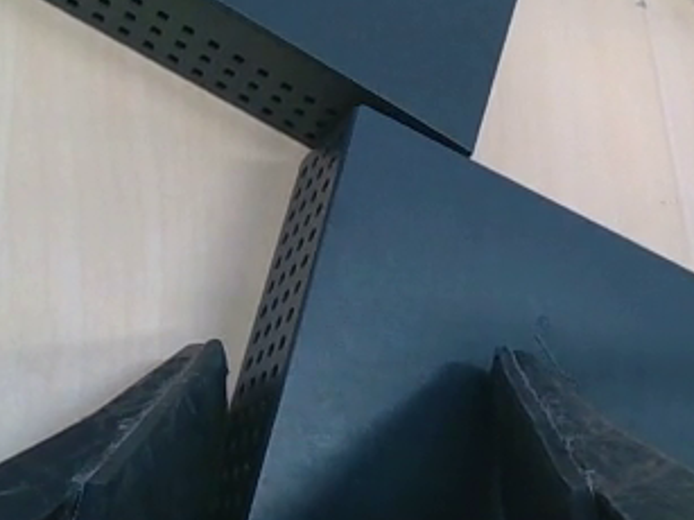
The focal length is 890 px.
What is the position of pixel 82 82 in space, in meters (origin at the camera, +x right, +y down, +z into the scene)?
(-0.045, -0.030, 0.154)

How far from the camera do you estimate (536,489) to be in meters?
0.104

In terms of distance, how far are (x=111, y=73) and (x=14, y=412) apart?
61 mm

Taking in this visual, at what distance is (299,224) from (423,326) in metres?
0.028

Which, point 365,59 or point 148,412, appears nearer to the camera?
point 148,412

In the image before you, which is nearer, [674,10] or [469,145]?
[469,145]

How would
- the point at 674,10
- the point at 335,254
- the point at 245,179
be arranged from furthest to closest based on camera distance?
the point at 674,10, the point at 245,179, the point at 335,254

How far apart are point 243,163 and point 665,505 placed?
0.104 meters

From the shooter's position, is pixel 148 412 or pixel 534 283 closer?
pixel 148 412

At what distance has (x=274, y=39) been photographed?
146 millimetres

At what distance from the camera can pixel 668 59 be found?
0.228 meters

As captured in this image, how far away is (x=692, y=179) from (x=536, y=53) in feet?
0.170

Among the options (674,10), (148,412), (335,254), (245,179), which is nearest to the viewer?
(148,412)

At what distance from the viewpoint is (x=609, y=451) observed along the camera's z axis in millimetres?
96

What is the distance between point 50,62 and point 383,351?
0.246ft

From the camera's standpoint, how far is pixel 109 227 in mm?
148

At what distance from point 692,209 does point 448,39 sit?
0.294 ft

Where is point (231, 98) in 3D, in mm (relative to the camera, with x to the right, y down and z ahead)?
(-21, -29, 163)

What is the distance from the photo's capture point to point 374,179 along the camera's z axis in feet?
0.479

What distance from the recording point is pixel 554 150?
0.653 feet

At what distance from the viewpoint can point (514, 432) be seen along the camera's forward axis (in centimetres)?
12.1

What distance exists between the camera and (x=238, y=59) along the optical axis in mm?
154

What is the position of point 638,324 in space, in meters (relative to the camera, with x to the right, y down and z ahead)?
(0.055, 0.012, 0.164)
